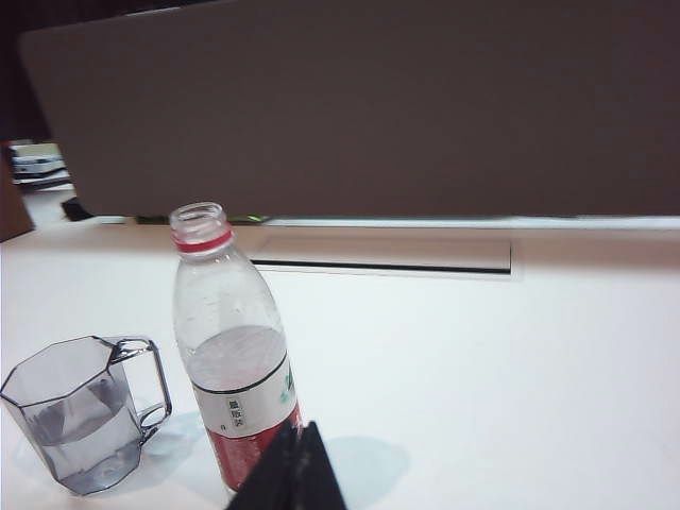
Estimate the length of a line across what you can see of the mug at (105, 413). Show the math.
True size ≈ 11.7 cm
Endpoints: (58, 342), (138, 462)
Size in the image = √((138 - 58)² + (462 - 342)²) = 144 px
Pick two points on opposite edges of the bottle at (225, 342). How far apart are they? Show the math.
True size ≈ 5.9 cm
Endpoints: (182, 356), (281, 326)
Size in the image = √((281 - 182)² + (356 - 326)²) = 103 px
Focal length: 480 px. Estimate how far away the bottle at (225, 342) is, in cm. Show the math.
Depth = focal length · true size / size in the image = 480 · 5.9 / 103 = 27.5 cm
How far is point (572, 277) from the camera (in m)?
0.575
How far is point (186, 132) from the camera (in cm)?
78.5
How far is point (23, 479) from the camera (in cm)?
40.1
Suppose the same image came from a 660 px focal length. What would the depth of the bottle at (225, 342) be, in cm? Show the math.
Depth = focal length · true size / size in the image = 660 · 5.9 / 103 = 37.8 cm
